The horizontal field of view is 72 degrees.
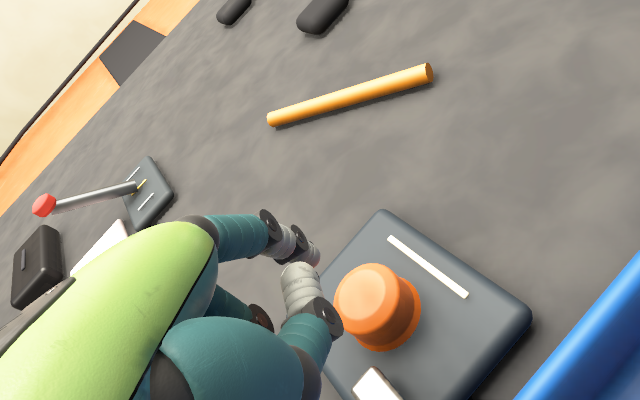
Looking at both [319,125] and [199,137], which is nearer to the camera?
[319,125]

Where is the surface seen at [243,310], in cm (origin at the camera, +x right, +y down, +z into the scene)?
(-2.9, 4.2, 16.7)

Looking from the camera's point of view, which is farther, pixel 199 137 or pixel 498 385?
pixel 199 137

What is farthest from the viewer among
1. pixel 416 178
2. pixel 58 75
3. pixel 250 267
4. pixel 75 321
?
pixel 58 75

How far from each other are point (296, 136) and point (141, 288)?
33.7 centimetres

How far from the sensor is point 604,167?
236 mm

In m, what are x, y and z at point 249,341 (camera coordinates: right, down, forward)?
(-0.017, 0.033, 0.104)

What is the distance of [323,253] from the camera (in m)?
0.321

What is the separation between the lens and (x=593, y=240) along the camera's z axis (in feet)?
0.720

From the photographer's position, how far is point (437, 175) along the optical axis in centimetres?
29.9

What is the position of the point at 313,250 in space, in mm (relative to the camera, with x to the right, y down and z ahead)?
(-3, 24, 214)

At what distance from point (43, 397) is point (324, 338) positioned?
92 millimetres

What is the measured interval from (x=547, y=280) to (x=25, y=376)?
0.221 meters

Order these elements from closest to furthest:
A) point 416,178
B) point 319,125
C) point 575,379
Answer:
point 575,379, point 416,178, point 319,125

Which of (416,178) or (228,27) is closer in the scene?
(416,178)

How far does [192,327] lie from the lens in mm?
98

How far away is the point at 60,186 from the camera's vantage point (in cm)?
77.3

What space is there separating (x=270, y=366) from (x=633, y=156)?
0.224 meters

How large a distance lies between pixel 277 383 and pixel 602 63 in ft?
0.915

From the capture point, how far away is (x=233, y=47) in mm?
654

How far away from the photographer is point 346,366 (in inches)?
9.53

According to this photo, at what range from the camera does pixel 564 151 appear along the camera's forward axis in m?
0.255

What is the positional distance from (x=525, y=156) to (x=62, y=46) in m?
2.492
